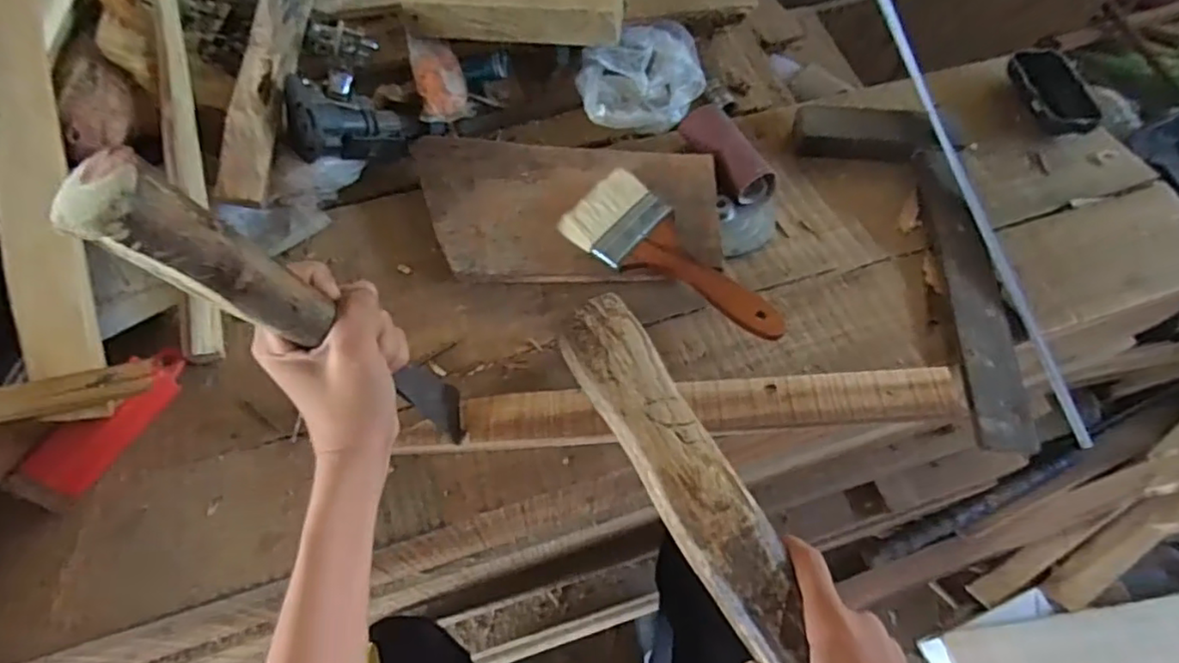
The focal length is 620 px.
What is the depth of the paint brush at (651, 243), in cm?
48.0
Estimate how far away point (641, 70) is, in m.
0.571
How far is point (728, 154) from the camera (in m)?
0.531
